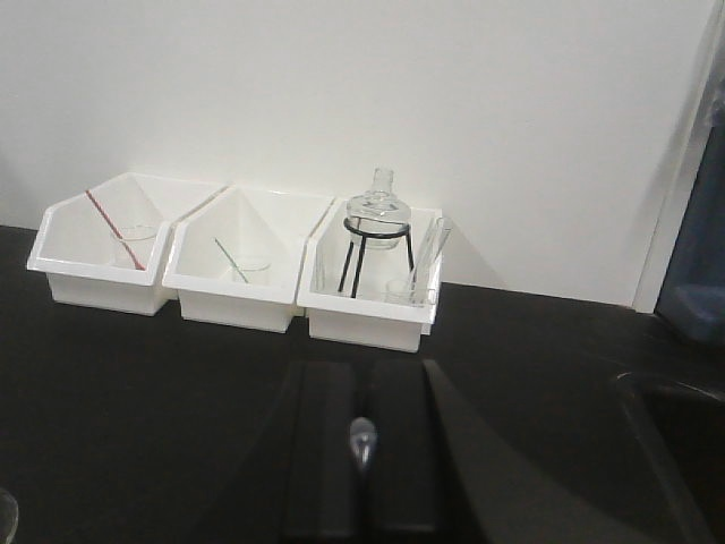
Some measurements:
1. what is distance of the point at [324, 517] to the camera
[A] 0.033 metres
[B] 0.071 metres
B
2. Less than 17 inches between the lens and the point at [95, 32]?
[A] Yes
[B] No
B
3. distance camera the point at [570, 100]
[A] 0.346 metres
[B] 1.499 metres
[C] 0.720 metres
C
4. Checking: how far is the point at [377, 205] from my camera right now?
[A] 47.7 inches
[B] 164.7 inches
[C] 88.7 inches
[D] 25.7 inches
D
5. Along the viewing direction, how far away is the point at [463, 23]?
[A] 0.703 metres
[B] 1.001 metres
A
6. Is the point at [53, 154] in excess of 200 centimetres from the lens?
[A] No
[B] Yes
A
